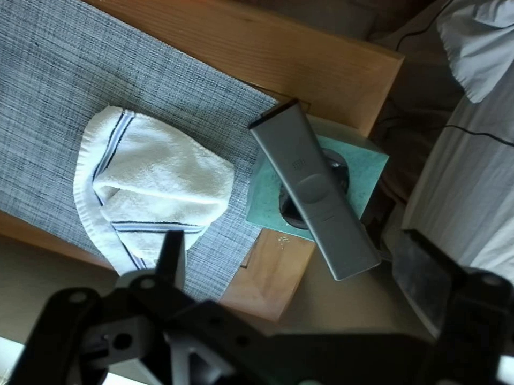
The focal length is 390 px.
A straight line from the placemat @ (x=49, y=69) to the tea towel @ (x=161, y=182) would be 20.9cm long.
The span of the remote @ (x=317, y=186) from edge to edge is 5.0cm.
